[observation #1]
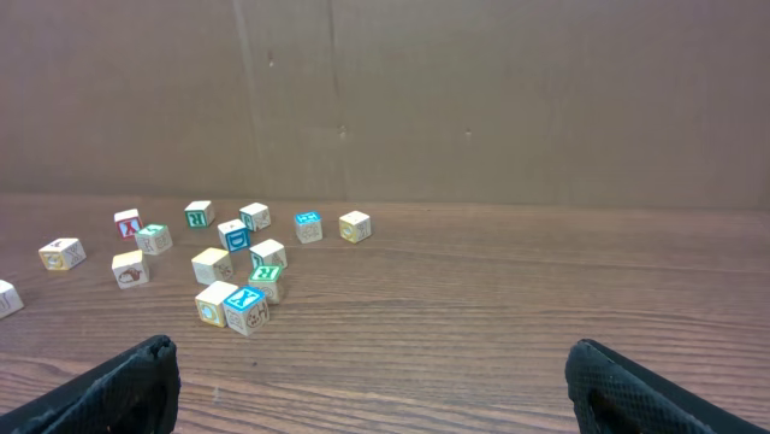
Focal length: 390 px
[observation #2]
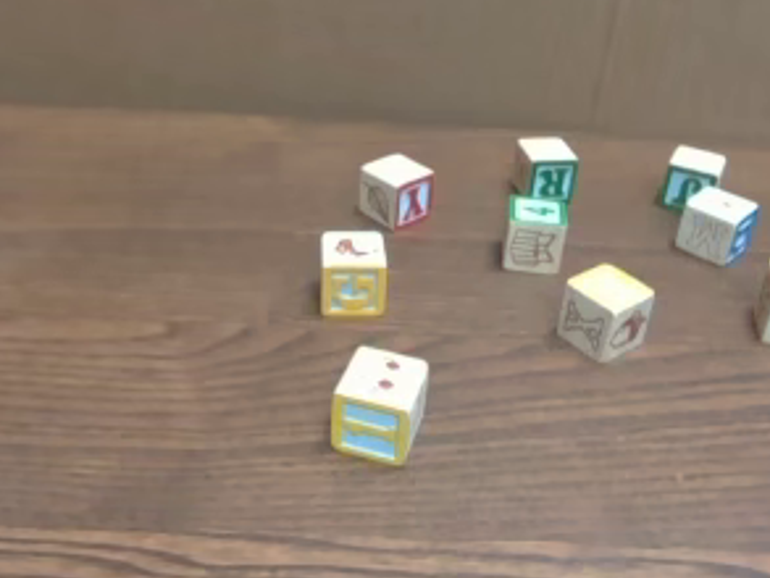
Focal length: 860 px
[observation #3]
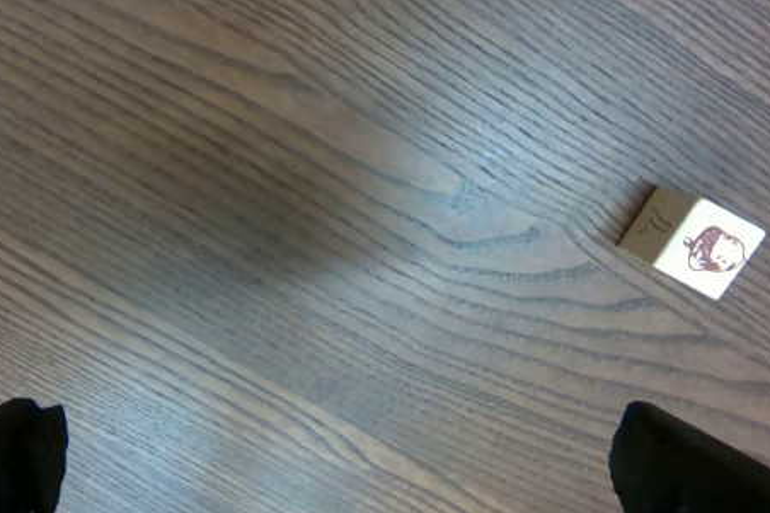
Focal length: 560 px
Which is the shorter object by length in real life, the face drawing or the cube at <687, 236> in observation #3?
face drawing
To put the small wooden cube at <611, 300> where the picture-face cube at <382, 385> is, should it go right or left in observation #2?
left
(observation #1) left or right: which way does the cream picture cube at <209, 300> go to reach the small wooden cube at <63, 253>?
left
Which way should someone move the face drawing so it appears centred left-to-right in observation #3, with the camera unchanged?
left
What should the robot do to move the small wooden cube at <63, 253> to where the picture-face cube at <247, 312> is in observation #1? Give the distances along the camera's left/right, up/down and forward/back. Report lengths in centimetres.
right: 27.2, down: 4.2 and back: 12.0
